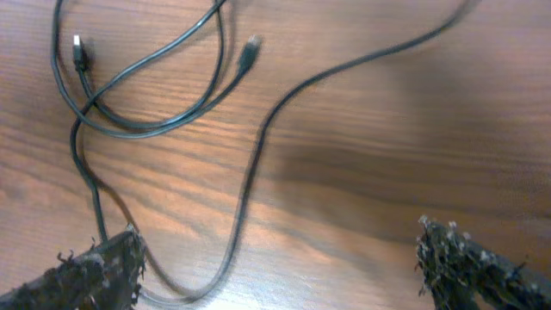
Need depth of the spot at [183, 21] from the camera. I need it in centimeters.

26.0

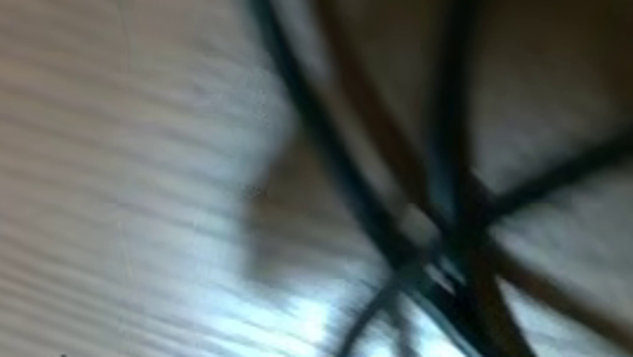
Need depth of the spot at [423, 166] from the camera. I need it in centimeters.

11.4

